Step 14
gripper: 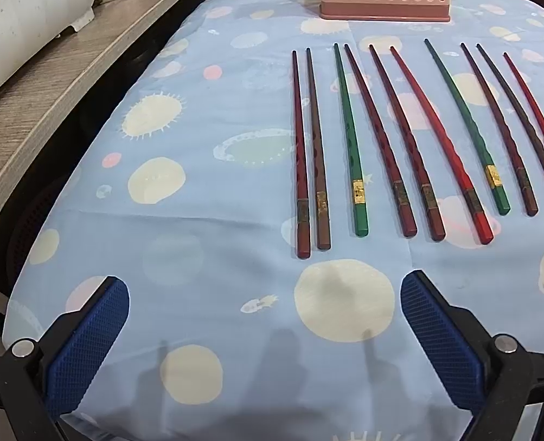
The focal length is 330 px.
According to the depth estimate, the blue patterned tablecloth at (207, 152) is 254 millimetres from the camera.
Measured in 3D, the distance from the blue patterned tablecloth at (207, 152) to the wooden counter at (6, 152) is 167 millimetres.
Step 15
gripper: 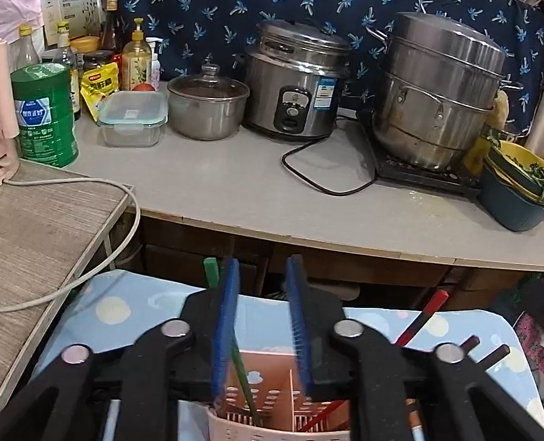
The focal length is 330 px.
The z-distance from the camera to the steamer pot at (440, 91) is 562 millimetres.
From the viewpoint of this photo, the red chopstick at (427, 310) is 223 millimetres away.
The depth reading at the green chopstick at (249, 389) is 247 millimetres.
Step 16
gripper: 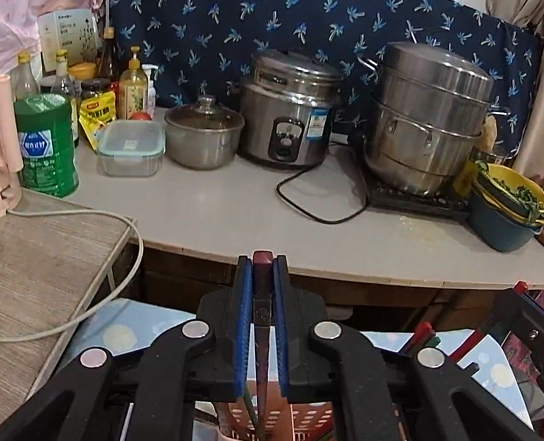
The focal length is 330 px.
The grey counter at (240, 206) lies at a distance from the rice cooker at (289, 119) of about 226 millimetres.
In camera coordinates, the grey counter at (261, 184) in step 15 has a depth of 612 millimetres.
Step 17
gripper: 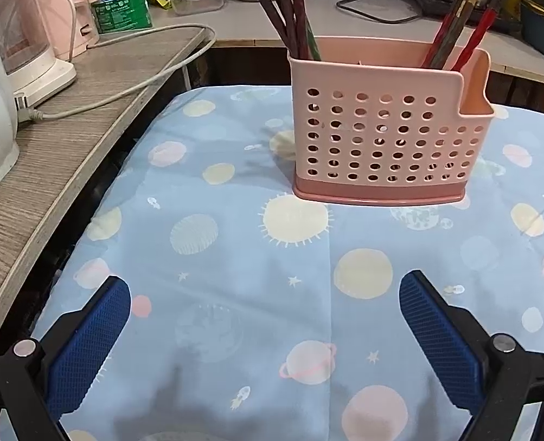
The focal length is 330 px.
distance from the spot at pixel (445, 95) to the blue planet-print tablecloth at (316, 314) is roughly 198 millimetres
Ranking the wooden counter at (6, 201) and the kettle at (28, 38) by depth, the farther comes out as the kettle.
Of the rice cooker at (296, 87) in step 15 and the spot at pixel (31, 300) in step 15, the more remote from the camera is the rice cooker at (296, 87) in step 15.
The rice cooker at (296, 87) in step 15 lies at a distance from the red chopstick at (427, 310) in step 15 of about 570 millimetres.
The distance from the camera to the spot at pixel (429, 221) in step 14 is 191 millimetres.
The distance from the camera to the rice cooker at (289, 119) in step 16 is 712 millimetres.
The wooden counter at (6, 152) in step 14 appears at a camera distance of 196 millimetres.
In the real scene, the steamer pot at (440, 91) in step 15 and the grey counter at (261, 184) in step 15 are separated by 400 millimetres, point to point.
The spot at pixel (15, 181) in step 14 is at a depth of 195 millimetres.
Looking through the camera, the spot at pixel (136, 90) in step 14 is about 326 millimetres away.
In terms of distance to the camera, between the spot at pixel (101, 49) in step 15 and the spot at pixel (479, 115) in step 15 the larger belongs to the spot at pixel (101, 49) in step 15.
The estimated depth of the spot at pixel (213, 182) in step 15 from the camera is 590 millimetres.
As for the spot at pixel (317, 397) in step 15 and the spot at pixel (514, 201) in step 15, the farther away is the spot at pixel (514, 201) in step 15.
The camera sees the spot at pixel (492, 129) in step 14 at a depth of 227 millimetres.
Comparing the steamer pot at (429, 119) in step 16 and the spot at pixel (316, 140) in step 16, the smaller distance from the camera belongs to the steamer pot at (429, 119) in step 16.
